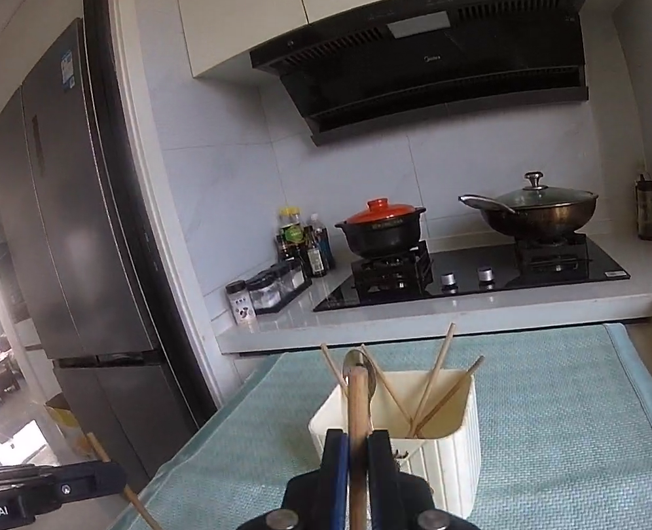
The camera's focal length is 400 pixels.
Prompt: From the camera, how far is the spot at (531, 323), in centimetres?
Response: About 70.1 cm

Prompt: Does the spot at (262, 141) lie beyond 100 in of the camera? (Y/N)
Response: N

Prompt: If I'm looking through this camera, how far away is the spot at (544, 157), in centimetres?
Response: About 111.5 cm

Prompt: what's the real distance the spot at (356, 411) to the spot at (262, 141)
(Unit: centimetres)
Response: About 137.9 cm

